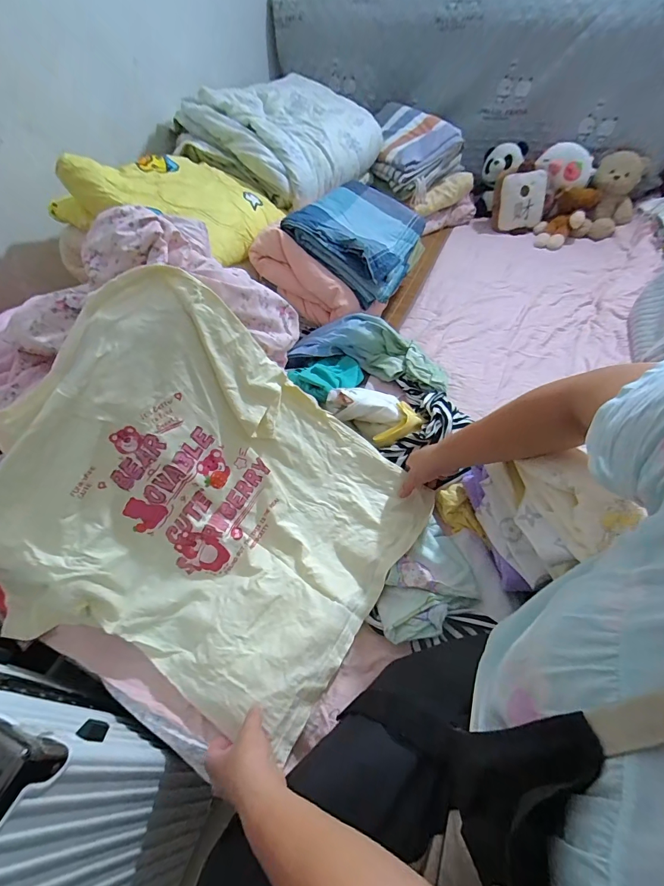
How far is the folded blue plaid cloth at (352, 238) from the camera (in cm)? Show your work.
Endpoints: (291, 212), (385, 304)
Actual span ≈ 33.0 cm
Apparent span = √((385 - 291)² + (304 - 212)²) = 132 px
Focal length ≈ 370 px
Distance from the camera = focal length · actual span / apparent span = 370 · 33.0 / 132 = 92.5 cm
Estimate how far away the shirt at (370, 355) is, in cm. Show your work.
Endpoints: (288, 354), (447, 381)
Actual span ≈ 37.3 cm
Apparent span = √((447 - 288)² + (381 - 354)²) = 161 px
Distance from the camera = focal length · actual span / apparent span = 370 · 37.3 / 161 = 85.7 cm
